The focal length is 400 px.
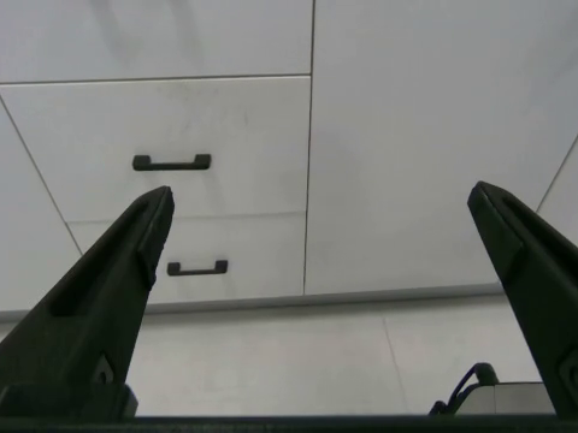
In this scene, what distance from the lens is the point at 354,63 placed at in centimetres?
46.7

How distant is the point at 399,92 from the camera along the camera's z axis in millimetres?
495

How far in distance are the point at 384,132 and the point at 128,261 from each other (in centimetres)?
48.6

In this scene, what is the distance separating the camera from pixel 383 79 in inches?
19.05

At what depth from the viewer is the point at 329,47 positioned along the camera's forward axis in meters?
0.454

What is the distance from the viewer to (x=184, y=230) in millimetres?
617

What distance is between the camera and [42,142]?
51.3cm

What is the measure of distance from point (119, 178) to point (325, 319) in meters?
0.491

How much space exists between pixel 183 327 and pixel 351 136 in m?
0.525

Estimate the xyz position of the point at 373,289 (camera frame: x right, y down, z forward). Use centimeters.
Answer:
(16.2, 13.9, 74.7)

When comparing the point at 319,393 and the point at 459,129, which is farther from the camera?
the point at 319,393

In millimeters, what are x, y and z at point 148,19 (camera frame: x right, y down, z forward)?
(-151, -212, 427)

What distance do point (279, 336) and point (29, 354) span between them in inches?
29.71

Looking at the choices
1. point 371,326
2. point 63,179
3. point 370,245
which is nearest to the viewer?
point 63,179

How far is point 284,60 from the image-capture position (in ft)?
1.512

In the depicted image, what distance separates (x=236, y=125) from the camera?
0.510m

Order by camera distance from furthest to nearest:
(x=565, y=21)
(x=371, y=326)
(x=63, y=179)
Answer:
(x=371, y=326) → (x=63, y=179) → (x=565, y=21)

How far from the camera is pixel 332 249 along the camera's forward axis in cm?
66.9

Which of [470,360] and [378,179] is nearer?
[378,179]

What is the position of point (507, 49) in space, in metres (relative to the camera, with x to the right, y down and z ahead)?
(0.264, -0.202, 0.469)

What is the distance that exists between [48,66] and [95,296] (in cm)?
47.7

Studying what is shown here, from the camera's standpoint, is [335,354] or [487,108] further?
[335,354]

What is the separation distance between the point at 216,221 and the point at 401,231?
30.4cm
